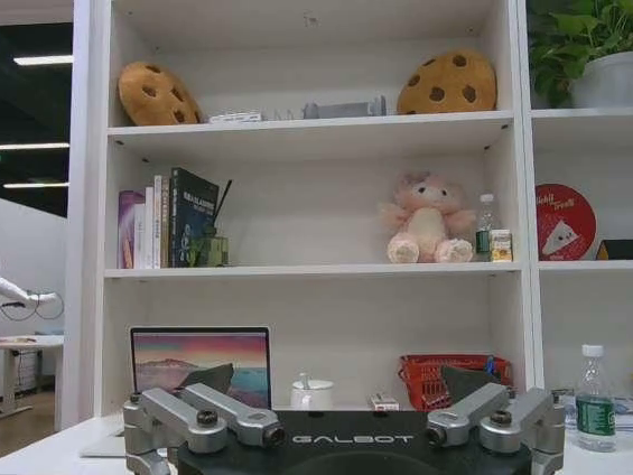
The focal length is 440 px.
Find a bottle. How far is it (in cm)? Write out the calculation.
Pixel: (594, 408)
Endpoints: (595, 345), (595, 450)
Size in the image = 450 - 345 = 105 px
Actual size ≈ 17.8 cm
Distance from the camera = focal length · actual size / size in the image = 440 · 17.8 / 105 = 74.6 cm
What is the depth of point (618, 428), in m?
0.85
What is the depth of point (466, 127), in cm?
103.5
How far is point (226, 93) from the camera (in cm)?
129.8
